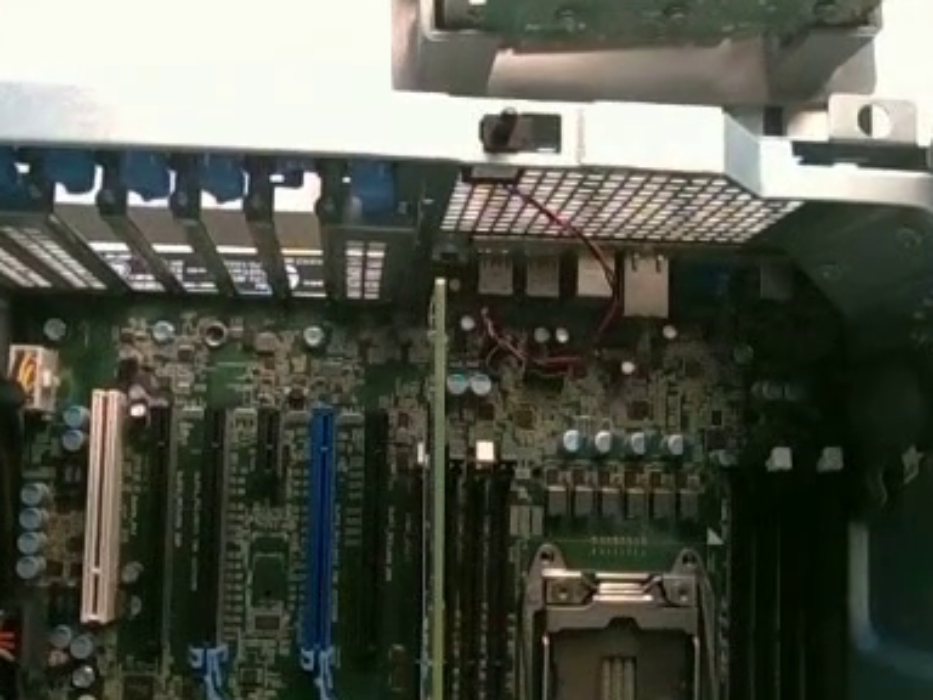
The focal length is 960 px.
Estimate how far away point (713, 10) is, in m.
0.354
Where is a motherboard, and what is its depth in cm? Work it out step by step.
Position in the image: (334, 548)
Endpoints: (25, 615), (731, 582)
Apparent size = √((731 - 25)² + (615 - 582)²) = 707 px
Actual size ≈ 27.0 cm
Depth = focal length · actual size / apparent size = 960 · 27.0 / 707 = 36.7 cm
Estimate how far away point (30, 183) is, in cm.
26.5
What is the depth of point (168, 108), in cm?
22.7
